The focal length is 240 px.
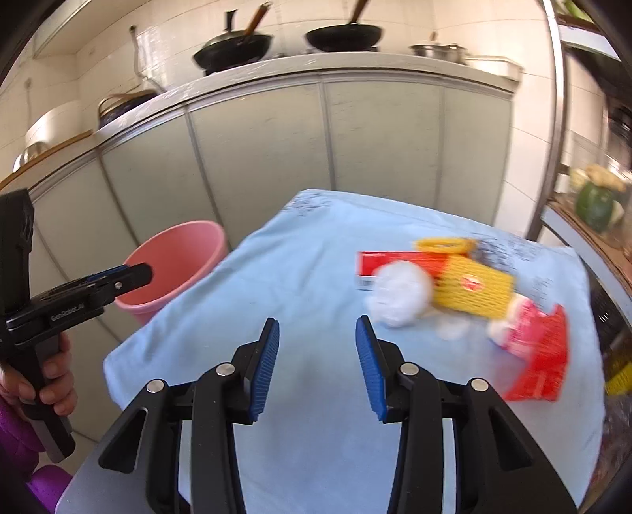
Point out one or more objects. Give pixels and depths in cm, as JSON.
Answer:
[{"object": "plastic wad", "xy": [398, 294], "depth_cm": 19.1}]

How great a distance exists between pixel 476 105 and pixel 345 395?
944 millimetres

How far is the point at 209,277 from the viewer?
28.8cm

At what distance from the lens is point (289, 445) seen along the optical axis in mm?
146

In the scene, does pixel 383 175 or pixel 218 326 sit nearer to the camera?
pixel 218 326

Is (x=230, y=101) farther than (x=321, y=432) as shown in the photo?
Yes

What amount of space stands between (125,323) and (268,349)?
84.1 cm

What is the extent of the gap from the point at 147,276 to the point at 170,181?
641mm

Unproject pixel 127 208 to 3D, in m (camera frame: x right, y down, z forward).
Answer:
(-0.681, -0.188, 0.666)

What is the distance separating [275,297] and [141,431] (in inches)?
8.70

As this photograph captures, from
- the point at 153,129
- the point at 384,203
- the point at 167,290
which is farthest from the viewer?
the point at 153,129

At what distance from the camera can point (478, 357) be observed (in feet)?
0.58

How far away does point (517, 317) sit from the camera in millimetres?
164

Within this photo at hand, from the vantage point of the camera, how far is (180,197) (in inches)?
27.15

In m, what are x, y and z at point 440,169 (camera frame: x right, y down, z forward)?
(0.440, -0.324, 0.745)

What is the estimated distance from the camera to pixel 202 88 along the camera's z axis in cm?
48.7

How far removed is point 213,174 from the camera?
66.9 centimetres

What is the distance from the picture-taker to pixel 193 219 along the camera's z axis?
749mm
